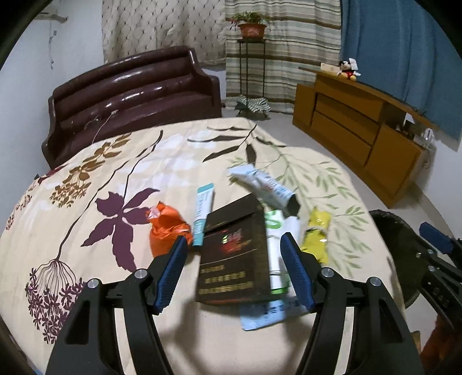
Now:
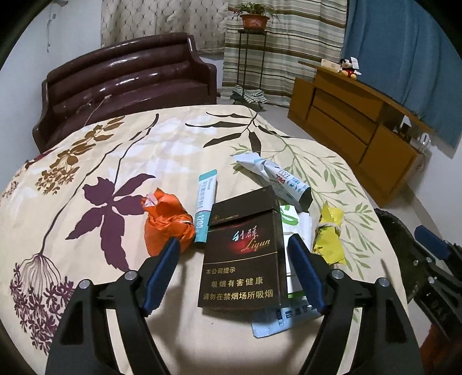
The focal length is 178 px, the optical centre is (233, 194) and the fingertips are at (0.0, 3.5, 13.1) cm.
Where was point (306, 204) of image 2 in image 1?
[295, 209]
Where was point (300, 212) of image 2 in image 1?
[288, 217]
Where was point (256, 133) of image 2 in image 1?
[253, 144]
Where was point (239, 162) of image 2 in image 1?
[234, 174]
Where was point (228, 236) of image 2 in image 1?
[219, 239]
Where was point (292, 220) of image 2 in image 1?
[275, 224]
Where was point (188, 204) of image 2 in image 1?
[187, 214]
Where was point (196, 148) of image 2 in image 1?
[196, 162]
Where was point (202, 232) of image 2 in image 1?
[199, 238]
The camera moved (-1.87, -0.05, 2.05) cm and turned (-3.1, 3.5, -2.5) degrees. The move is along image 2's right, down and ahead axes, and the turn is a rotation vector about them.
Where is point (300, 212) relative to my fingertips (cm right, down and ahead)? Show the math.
Same point in image 1: (288, 217)
Lens distortion: small
Corrected for the turn = (288, 217) rotated by (3.1, -3.5, 2.5) degrees = (275, 209)
Disparity in x = 275 - 300 = -25 px
Pixels from centre = 275 - 233 = 42 px
Depth = (focal length · move right - pixels from centre · move ahead) / disparity = (178 · (-1.87) - 42 · 2.05) / (-25) = (-332.86 - 86.1) / (-25) = -418.96 / (-25) = 16.8 cm
Right of the camera ≈ 6.7 cm
Down from the camera ≈ 1.8 cm
Offset = (right, down, depth) - fingertips = (6.7, 1.8, 16.8) - (0.0, 3.5, 13.1) = (6.7, -1.7, 3.7) cm
If I closed now, would that point be between the fingertips? no
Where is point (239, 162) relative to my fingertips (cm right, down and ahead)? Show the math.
Same point in image 1: (234, 174)
Lens distortion: small
Corrected for the turn = (234, 174) rotated by (3.1, -3.5, 2.5) degrees = (224, 164)
Disparity in x = 224 - 239 = -15 px
Pixels from centre = 224 - 233 = -9 px
Depth = (focal length · move right - pixels from centre · move ahead) / disparity = (178 · (-1.87) - (-9) · 2.05) / (-15) = (-332.86 - (-18.45)) / (-15) = -314.41 / (-15) = 21.0 cm
Right of the camera = (x - centre x) · depth / focal length = (239 - 233) · 21.0 / 178 = 0.7 cm
Down from the camera = (y - centre y) · depth / focal length = (162 - 194) · 21.0 / 178 = -3.8 cm
Offset = (right, down, depth) - fingertips = (0.7, -3.8, 21.0) - (0.0, 3.5, 13.1) = (0.7, -7.3, 7.9) cm
If I closed now, would that point be between the fingertips? no
